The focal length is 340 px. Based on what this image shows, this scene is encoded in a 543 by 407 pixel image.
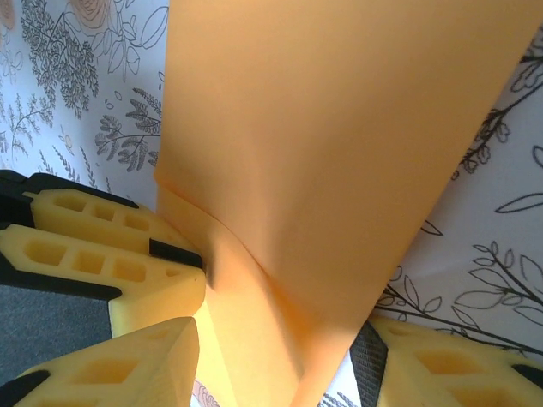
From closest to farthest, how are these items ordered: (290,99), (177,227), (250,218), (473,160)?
(473,160), (290,99), (250,218), (177,227)

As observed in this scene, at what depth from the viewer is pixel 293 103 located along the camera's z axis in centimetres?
8.4

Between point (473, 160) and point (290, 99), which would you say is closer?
point (473, 160)

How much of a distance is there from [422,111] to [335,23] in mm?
27

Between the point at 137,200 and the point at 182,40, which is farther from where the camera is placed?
the point at 137,200

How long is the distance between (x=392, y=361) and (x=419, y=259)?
0.075ft

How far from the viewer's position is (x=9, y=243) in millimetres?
90

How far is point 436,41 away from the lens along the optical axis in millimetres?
61

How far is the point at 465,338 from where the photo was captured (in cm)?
7.3

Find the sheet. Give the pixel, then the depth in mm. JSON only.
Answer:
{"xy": [340, 126], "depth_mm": 77}

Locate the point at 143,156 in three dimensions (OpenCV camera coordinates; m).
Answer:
(-0.054, -0.020, 0.141)

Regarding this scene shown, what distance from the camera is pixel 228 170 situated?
0.11m

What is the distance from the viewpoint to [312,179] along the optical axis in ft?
0.28

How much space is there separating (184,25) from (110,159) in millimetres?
86

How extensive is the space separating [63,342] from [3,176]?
6.5 centimetres

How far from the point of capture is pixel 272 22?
82 millimetres

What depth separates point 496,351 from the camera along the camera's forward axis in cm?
6.7

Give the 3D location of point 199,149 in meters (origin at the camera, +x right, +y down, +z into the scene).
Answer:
(-0.024, -0.018, 0.114)
